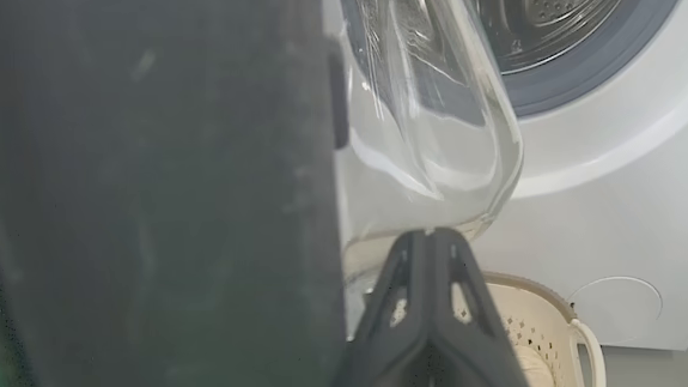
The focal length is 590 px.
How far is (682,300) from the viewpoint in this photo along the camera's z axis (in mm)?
608

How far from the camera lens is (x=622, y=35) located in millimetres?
468

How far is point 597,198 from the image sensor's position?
1.802 feet

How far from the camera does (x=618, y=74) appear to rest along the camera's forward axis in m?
0.49

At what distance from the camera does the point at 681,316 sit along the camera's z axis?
0.62 m
